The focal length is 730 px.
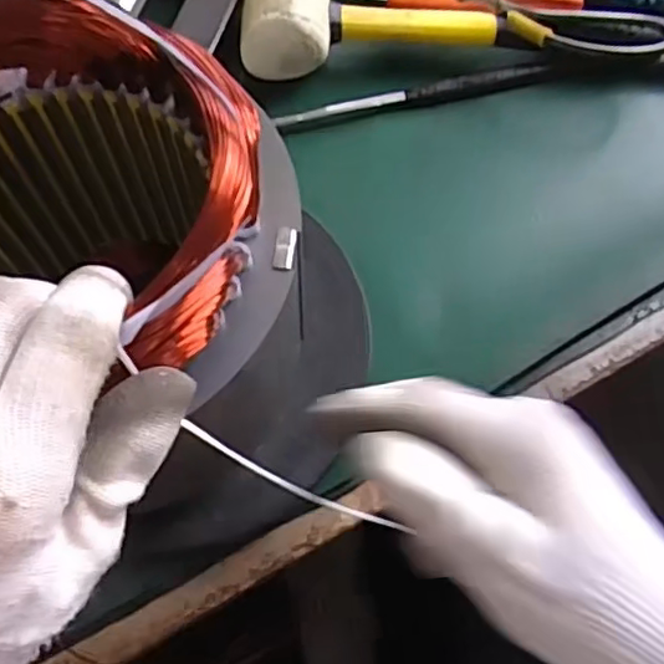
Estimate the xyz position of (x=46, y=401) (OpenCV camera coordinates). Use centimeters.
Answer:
(-6.5, 1.6, 16.3)

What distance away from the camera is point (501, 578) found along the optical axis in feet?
0.69

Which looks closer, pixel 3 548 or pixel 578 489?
pixel 3 548

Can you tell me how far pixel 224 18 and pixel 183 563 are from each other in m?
0.30

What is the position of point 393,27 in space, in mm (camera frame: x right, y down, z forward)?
(35, -176, 417)

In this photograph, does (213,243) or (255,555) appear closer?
(213,243)

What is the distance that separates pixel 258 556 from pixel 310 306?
12.1cm

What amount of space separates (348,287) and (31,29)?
19.4 cm

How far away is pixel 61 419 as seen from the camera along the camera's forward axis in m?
0.17

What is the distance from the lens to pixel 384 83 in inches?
17.30

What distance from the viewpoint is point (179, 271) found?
19.5 centimetres

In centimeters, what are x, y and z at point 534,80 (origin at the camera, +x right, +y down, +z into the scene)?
(12.1, -15.2, 44.3)

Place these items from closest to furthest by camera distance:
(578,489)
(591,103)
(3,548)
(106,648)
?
(3,548) → (578,489) → (106,648) → (591,103)

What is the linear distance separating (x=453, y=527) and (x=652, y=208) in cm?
27.3

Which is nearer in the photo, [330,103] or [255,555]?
[255,555]

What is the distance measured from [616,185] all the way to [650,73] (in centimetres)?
9.0

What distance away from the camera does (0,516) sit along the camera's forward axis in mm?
153

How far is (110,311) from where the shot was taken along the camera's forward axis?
0.598 feet

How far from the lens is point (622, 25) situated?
42.4cm

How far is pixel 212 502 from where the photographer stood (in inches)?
12.94

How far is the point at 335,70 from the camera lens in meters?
0.45

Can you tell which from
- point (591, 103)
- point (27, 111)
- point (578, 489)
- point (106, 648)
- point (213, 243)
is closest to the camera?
point (213, 243)

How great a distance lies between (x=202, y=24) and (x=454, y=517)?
32.9cm
